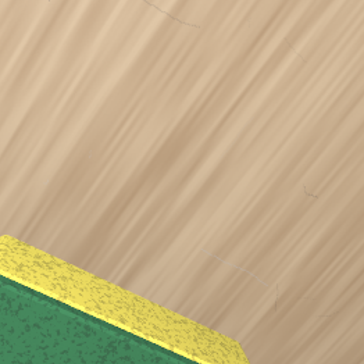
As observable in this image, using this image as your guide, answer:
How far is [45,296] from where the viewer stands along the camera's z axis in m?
0.16

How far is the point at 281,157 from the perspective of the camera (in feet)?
0.64

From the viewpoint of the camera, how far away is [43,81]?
0.553 feet

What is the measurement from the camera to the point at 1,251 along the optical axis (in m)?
0.17

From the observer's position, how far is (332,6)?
0.598ft

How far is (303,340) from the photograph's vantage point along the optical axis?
22.2cm

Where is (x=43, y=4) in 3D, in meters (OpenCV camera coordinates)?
(-0.046, -0.058, 0.162)

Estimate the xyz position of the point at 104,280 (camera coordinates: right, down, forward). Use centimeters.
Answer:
(-3.0, 3.8, 19.3)

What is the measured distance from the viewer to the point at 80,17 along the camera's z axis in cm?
16.5

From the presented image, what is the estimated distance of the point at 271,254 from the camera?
207 millimetres

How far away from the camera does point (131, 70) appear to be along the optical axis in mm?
174

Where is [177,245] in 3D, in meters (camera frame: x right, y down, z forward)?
(-0.002, 0.025, 0.197)
